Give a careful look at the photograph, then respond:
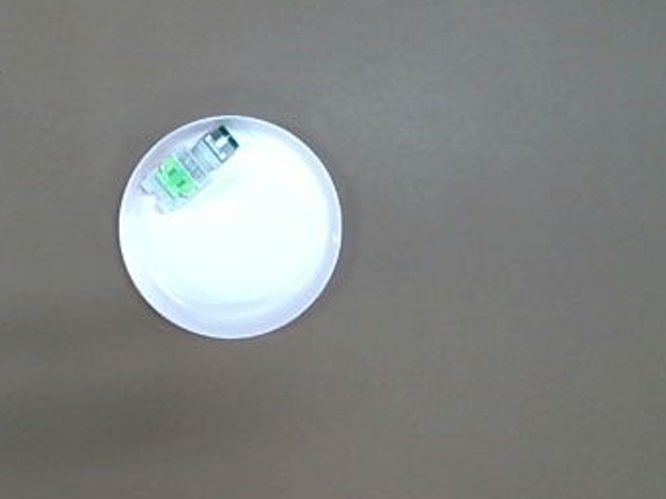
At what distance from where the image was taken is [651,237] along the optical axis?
2.235ft

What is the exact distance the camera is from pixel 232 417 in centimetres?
65.4

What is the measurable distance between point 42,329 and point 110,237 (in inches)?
3.96

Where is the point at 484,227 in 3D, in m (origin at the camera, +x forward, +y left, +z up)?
(0.665, -0.127, 0.018)

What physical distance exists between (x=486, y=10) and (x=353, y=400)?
0.348 m

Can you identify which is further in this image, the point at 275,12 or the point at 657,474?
the point at 657,474

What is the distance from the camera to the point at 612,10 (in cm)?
66.4

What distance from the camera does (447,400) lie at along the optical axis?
0.672 meters

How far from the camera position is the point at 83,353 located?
2.087 feet

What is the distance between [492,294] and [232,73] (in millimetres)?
291

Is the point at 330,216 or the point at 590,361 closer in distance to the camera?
the point at 330,216

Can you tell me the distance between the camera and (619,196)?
67.6 cm

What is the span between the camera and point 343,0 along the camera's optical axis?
0.640 metres

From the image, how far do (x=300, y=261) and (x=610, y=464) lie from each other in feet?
1.071

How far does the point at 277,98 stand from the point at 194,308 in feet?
0.624

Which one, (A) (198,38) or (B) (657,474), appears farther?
(B) (657,474)

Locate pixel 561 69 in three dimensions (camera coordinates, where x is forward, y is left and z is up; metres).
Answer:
(0.663, -0.189, 0.151)

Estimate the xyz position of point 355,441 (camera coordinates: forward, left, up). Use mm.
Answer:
(667, -18, -168)

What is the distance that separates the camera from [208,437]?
0.653 meters

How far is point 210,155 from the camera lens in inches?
23.84

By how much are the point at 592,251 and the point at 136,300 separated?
0.393 meters
